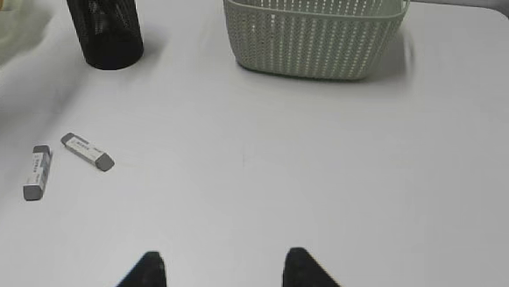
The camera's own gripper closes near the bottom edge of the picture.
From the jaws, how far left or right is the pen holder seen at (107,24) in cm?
Left by 12.5 cm.
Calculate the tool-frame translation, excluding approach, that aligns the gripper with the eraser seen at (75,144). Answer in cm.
Left by 14.8 cm; down by 6.3 cm.
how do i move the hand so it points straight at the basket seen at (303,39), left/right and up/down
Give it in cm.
Right by 9.0 cm; up by 3.4 cm.
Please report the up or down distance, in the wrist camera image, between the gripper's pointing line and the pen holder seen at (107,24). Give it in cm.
Up by 4.6 cm.
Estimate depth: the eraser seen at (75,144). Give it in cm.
44.1 cm.
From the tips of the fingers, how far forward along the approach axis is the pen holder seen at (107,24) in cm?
42.5 cm.
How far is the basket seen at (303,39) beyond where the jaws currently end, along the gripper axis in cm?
38.3 cm.
